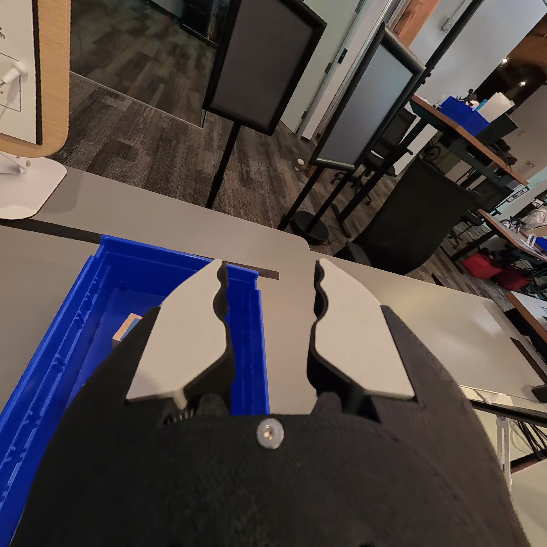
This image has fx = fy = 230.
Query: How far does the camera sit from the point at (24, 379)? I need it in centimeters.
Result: 17.9 cm.
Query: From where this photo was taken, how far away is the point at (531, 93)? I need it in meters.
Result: 4.629 m.
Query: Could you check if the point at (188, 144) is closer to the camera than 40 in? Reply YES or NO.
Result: NO.
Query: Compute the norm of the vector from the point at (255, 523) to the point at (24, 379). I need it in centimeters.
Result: 24.1 cm.
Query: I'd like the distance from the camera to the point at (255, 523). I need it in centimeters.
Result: 3.9 cm.
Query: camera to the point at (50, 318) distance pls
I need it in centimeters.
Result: 29.3 cm.
